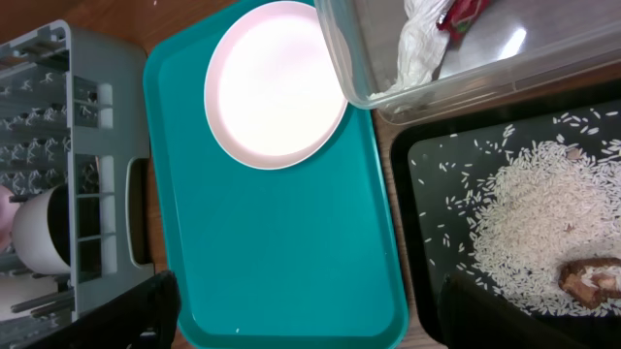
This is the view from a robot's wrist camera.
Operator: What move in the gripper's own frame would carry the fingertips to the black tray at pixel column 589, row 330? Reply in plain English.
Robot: The end effector reaches the black tray with its fingertips after moving 22.1 centimetres to the right, 14.4 centimetres down and 10.3 centimetres forward.
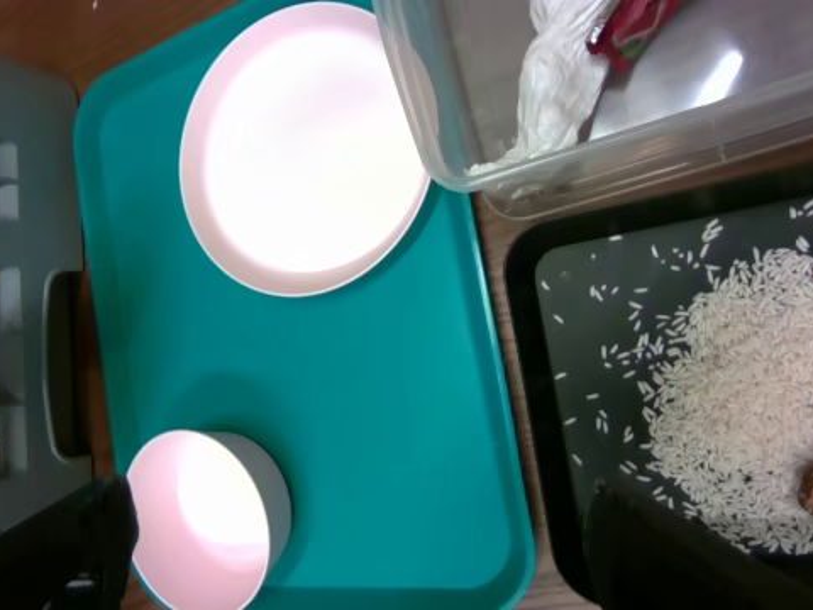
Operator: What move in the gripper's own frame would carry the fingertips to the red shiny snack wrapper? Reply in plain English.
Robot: The end effector reaches the red shiny snack wrapper with its fingertips after moving 12.2 centimetres to the right, 7.7 centimetres up and 21.7 centimetres forward.
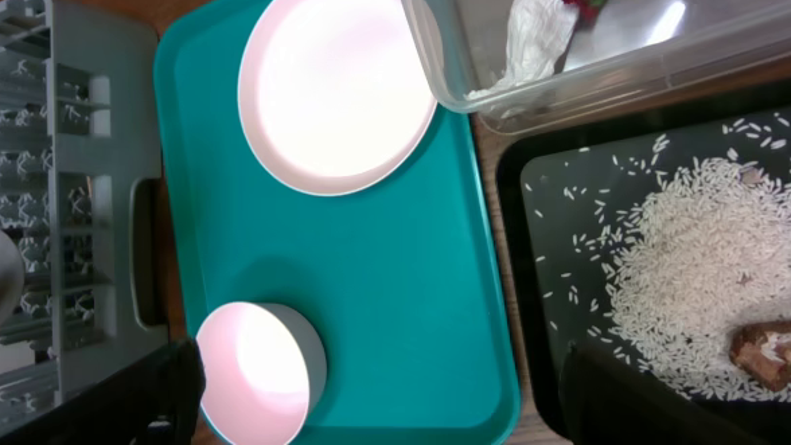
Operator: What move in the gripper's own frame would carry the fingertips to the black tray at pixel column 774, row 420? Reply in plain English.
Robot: The end effector reaches the black tray with its fingertips after moving 22.3 centimetres to the right, 14.3 centimetres down and 10.2 centimetres forward.
